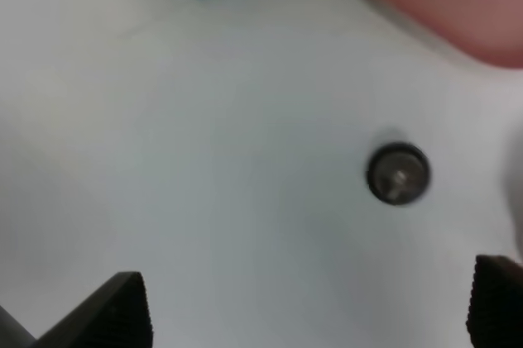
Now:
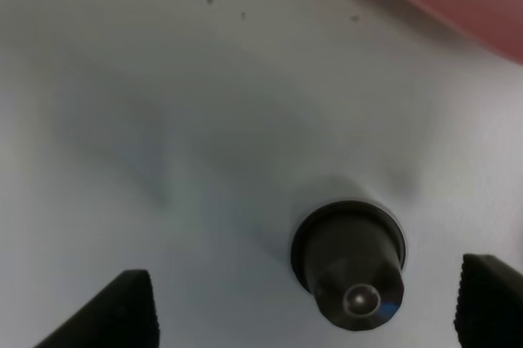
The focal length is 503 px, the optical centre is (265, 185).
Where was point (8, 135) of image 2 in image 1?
[208, 103]
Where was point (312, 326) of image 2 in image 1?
[350, 219]
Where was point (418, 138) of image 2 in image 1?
[413, 116]
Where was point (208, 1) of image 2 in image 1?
[311, 43]
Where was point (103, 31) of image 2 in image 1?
[259, 55]
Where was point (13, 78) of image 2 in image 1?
[215, 75]
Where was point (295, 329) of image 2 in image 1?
[341, 221]
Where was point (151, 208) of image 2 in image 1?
[271, 145]
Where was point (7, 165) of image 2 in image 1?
[204, 118]
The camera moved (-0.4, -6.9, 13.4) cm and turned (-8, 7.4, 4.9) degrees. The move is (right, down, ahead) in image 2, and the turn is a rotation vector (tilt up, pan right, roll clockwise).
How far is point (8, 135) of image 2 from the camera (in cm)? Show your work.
Same point in image 1: (208, 103)
Lens distortion: small
With the camera's turn undone = (208, 103) rotated by (8, -7.4, -4.9) degrees = (127, 34)
Shift in x = 127 - 8 = 119 px
Pixels from centre = 127 - 265 = -138 px
Depth = (focal length × move right - pixels from centre × move ahead) / shift = (503 × (-0.4) - (-138) × 13.4) / 119 = (-201.2 - (-1849.2)) / 119 = 1648 / 119 = 13.8 cm
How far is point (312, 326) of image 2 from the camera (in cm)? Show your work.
Same point in image 1: (350, 219)
Lens distortion: small
With the camera's turn undone = (350, 219) rotated by (8, -7.4, -4.9) degrees = (284, 144)
Shift in y = 144 - 326 = -182 px
Pixels from centre = 144 - 185 = -41 px
Depth = (focal length × move down - pixels from centre × move ahead) / shift = (503 × (-6.9) - (-41) × 13.4) / (-182) = (-3470.7 - (-549.4)) / (-182) = -2921.3 / (-182) = 16.1 cm
